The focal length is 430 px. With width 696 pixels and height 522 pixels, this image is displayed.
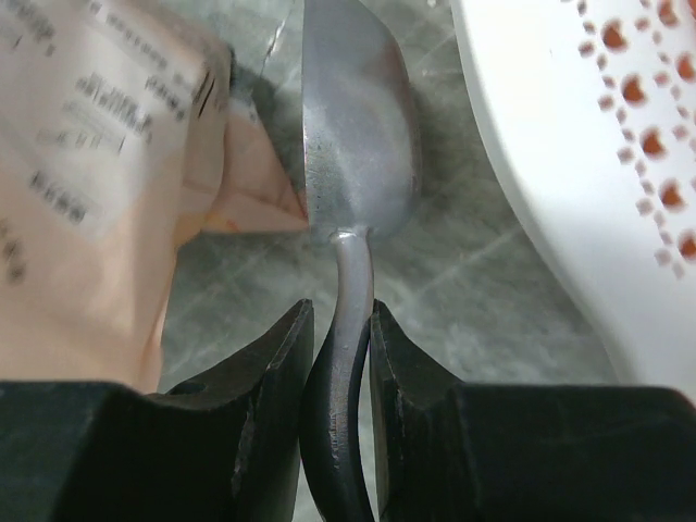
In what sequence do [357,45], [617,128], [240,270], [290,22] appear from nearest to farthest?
[617,128] → [357,45] → [290,22] → [240,270]

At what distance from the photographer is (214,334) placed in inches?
11.03

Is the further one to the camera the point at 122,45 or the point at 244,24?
the point at 244,24

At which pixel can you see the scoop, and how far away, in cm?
(353, 141), 13.5 cm

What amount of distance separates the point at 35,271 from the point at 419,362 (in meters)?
0.112

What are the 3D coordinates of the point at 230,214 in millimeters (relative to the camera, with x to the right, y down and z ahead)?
(-67, -23, 226)

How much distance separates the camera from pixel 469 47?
4.96 inches

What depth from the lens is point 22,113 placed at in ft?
0.417

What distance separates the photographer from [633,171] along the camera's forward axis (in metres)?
0.121

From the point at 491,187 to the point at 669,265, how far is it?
12.0cm

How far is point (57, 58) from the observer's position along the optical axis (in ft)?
0.438

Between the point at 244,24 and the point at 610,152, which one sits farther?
the point at 244,24

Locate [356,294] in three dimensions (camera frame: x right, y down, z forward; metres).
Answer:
(0.000, 0.011, 0.131)

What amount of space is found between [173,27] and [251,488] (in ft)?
0.557

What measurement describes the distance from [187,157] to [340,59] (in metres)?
0.070

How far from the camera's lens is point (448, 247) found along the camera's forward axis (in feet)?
0.799

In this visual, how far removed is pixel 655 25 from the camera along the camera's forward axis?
11.6cm

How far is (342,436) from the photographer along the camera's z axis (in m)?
0.109

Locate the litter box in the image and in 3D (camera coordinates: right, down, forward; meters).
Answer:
(533, 152), at (0.052, -0.031, 0.125)
